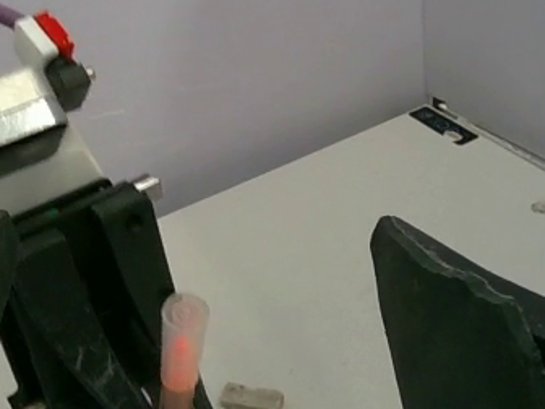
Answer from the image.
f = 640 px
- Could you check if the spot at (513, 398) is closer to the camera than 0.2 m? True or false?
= true
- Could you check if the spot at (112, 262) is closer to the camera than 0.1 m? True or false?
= false
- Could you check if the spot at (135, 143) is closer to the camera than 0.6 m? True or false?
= false
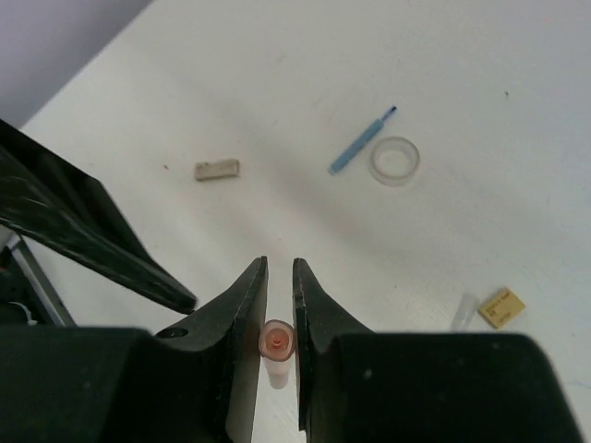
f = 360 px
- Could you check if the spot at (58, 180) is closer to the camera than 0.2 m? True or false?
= true
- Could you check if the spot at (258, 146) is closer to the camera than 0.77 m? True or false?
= true
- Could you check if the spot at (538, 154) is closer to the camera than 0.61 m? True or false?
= true
